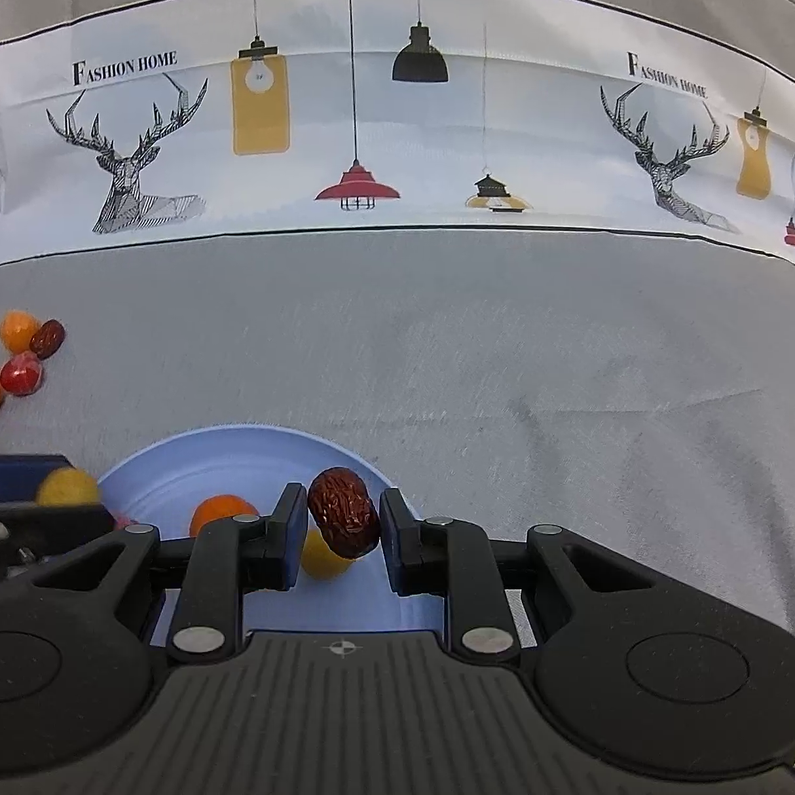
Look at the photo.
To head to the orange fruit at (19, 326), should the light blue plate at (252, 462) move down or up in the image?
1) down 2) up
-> 2
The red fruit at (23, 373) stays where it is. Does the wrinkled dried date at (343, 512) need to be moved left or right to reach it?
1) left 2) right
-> 1
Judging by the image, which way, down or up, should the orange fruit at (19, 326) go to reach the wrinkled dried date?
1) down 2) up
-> 1
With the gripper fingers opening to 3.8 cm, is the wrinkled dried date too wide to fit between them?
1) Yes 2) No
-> 2
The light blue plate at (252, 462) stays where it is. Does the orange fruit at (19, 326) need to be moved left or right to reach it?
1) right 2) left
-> 1
